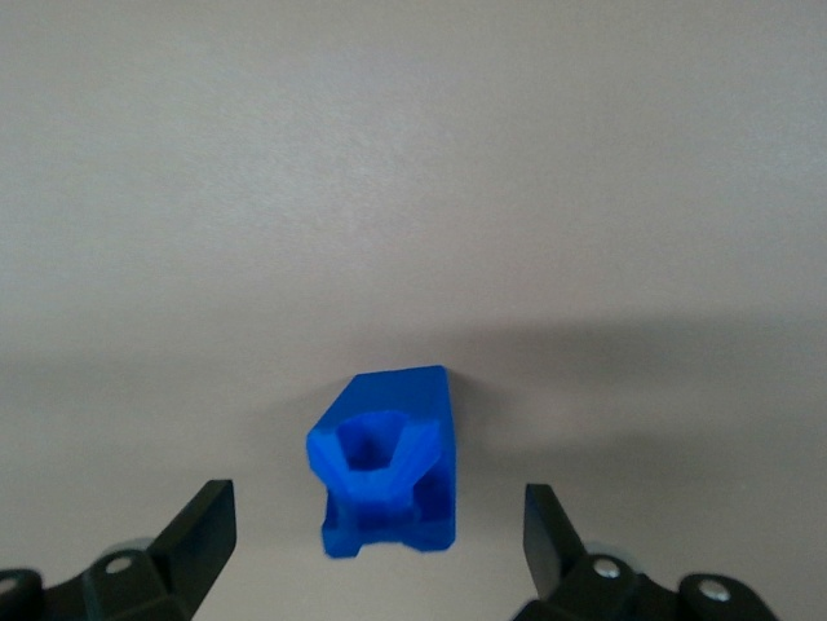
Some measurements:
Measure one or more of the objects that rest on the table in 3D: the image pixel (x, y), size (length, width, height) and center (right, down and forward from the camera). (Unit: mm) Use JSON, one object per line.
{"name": "blue plastic block", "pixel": [384, 453], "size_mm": [48, 47, 89], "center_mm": [-7, 52, 197]}

